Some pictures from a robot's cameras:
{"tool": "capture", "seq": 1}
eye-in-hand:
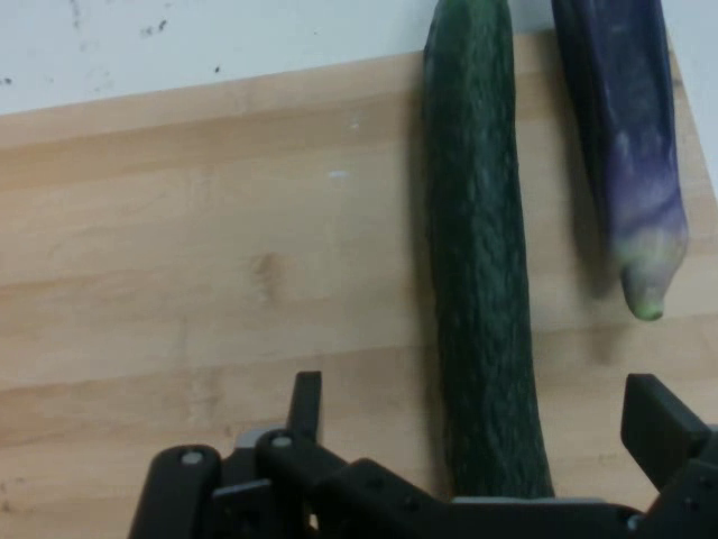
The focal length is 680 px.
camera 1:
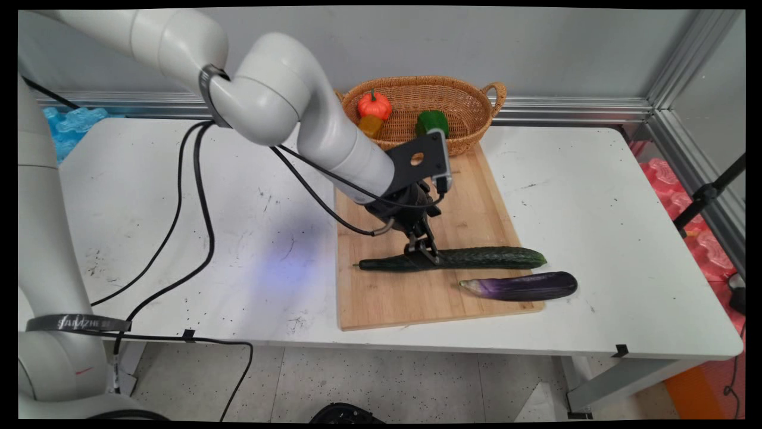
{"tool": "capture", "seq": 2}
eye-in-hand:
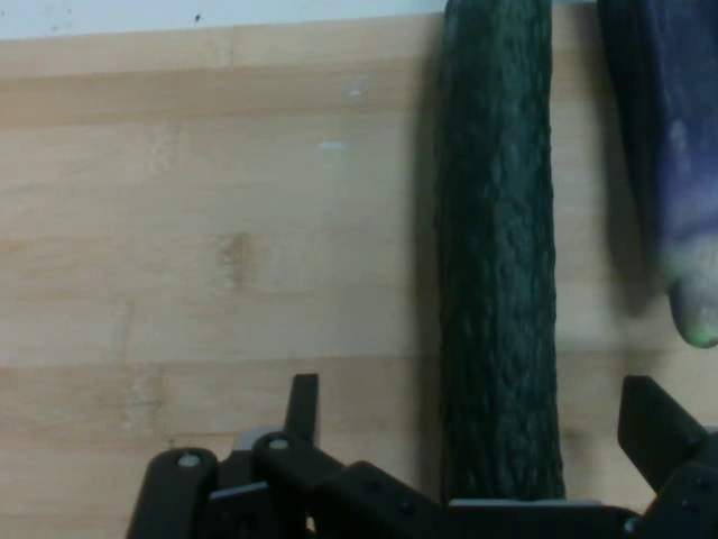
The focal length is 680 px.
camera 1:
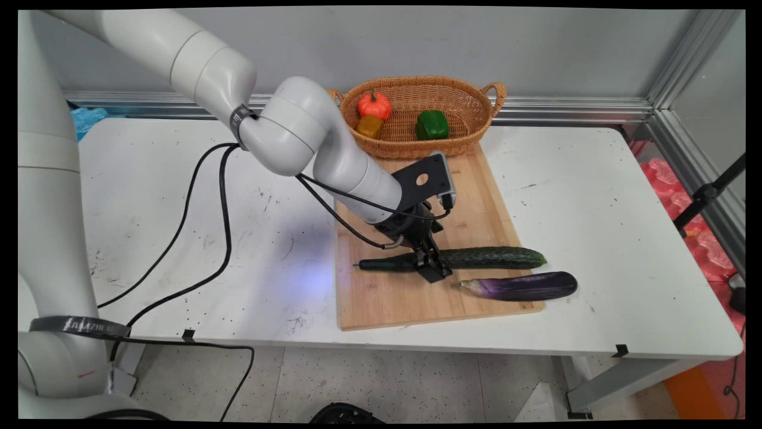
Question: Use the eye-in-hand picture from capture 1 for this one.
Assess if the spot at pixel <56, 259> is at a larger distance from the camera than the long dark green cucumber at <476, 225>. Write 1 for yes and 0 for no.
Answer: 1

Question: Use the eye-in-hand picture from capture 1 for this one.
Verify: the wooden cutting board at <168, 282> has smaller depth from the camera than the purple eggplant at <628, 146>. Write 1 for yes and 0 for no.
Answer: 0

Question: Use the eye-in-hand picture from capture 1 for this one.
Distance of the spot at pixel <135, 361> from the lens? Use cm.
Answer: 27.9 centimetres

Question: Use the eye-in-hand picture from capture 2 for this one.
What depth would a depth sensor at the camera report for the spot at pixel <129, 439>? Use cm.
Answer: 21.7 centimetres

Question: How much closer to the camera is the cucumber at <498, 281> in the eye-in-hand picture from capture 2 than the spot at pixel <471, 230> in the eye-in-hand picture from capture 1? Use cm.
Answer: 5.1 centimetres

